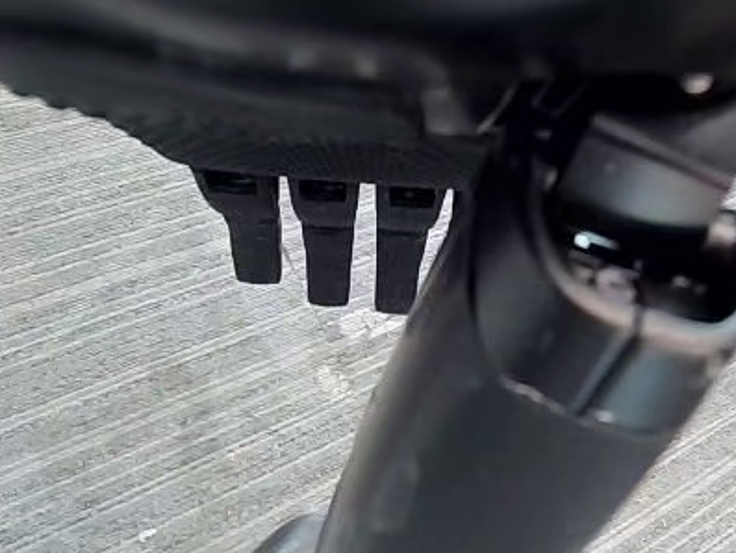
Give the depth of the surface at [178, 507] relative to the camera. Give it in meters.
0.505 m or so.

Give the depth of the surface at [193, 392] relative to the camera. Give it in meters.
0.538 m or so.

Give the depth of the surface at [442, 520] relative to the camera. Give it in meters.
0.072 m or so.

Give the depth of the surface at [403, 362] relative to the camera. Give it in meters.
0.070 m or so.

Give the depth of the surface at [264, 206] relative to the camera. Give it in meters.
0.130 m or so.

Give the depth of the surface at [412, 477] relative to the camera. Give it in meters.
0.070 m or so.

